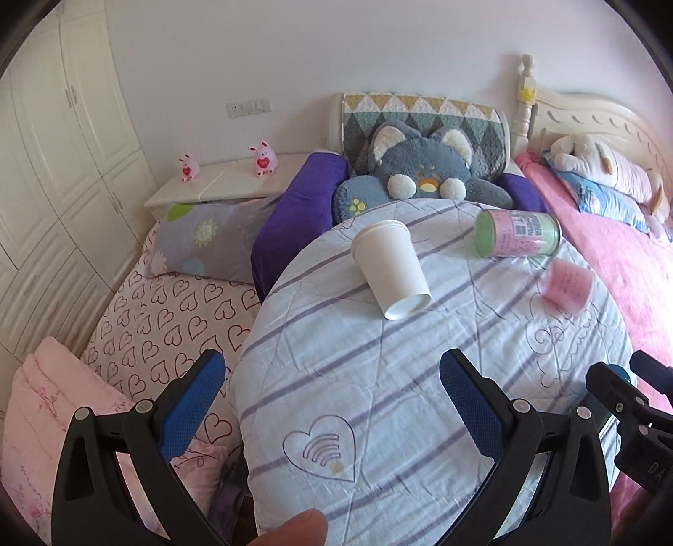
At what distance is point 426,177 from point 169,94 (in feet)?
4.910

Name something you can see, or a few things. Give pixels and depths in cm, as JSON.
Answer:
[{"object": "striped quilt", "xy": [378, 398], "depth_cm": 22.0}]

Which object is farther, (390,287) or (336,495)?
(390,287)

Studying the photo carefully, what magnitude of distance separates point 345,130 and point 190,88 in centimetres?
97.0

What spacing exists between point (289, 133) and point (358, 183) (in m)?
0.607

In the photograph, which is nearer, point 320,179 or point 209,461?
point 209,461

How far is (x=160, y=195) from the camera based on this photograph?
1.221 metres

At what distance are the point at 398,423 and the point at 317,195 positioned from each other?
0.686m

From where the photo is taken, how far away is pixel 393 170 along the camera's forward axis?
820 mm

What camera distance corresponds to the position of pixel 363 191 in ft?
2.703

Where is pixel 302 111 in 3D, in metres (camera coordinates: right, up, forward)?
(-0.135, 0.797, 1.060)

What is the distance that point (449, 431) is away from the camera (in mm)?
188

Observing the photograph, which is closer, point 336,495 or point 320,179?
point 336,495

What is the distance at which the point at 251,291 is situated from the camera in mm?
888

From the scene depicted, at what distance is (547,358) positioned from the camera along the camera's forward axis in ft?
0.690

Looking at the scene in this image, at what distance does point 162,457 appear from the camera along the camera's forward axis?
4.4 cm

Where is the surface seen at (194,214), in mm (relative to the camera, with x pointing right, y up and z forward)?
(-598, 272, 1006)

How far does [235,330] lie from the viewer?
2.605 ft
